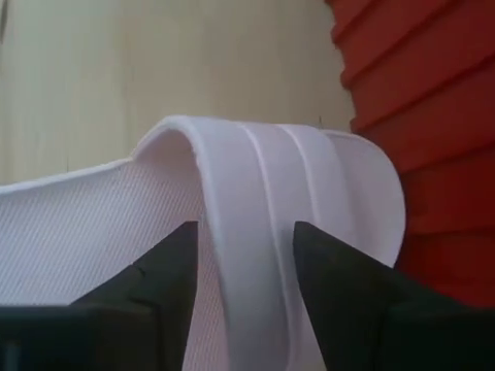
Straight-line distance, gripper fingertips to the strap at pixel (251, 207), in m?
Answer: 0.012 metres
